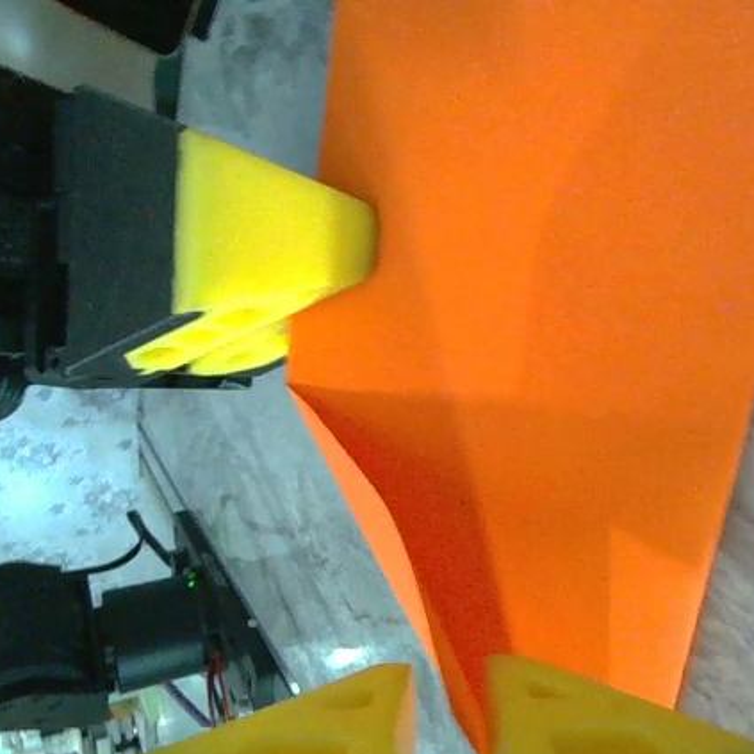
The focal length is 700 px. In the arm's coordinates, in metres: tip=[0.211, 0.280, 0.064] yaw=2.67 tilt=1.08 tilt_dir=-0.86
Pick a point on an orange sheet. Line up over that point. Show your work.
Orange sheet: pixel (580, 170)
Where the gripper would land: (683, 622)
Offset right in the image: about -0.015 m
Offset up in the image: about 0.075 m
Image right, in the arm's axes = (cos(yaw), sin(yaw)) = (cos(2.67), sin(2.67)) = (-0.891, 0.454)
Image up, in the arm's axes = (-sin(yaw), cos(yaw)) = (-0.454, -0.891)
Move = offset right * image right + offset up * image up = -0.015 * (-0.891, 0.454) + 0.075 * (-0.454, -0.891) = (-0.021, -0.074) m
New position = tip + move = (0.211, 0.280) + (-0.021, -0.074) = (0.190, 0.206) m
Length of the move = sqrt((-0.021)^2 + (-0.074)^2) = 0.077 m
Lined up before the move (within 0.02 m)? 0.077 >= 0.02, so no
